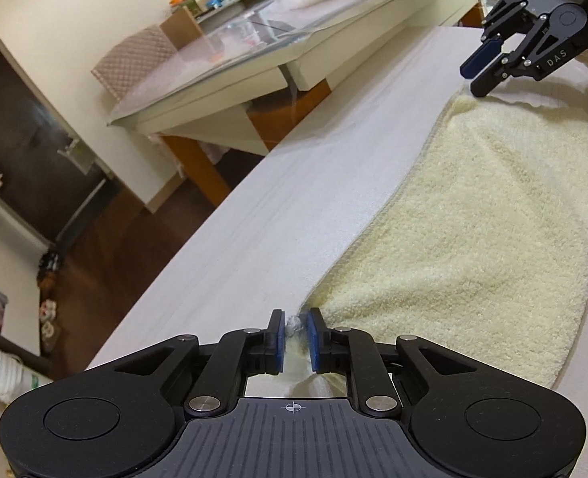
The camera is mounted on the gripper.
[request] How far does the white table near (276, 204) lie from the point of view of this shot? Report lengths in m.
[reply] Estimated at 0.26 meters.
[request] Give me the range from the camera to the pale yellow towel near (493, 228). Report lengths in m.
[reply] Roughly 0.15 meters from the viewpoint.
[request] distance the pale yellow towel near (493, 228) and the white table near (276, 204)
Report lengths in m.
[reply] My estimate is 0.18 meters.
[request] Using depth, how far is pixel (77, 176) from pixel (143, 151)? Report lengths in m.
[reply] About 1.51 meters, straight-line.
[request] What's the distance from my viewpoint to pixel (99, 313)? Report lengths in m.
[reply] Around 1.42 meters.
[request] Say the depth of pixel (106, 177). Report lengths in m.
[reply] Somewhere near 2.54 meters.
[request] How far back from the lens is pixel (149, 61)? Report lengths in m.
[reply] Roughly 1.24 meters.
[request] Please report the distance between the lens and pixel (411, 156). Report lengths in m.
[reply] It's about 0.23 meters away.
